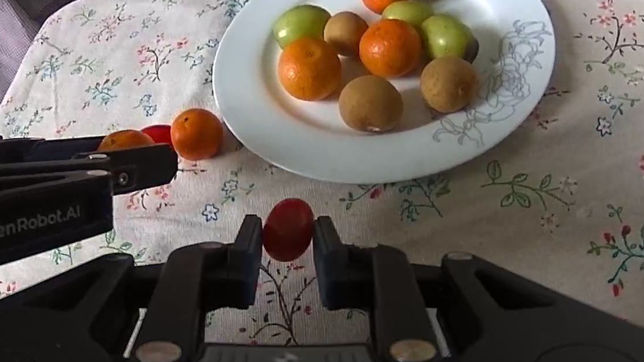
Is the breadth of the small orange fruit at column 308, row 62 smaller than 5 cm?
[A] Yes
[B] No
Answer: A
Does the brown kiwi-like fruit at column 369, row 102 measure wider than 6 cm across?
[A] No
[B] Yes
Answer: A
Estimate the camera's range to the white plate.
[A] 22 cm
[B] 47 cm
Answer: A
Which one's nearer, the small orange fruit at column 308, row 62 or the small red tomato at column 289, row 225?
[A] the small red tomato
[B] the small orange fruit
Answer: A
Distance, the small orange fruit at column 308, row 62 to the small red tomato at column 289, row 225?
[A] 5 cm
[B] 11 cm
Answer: B
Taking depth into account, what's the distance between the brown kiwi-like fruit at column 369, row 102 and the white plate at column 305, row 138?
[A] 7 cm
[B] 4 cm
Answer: B
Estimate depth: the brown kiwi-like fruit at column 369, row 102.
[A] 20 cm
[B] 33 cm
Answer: A
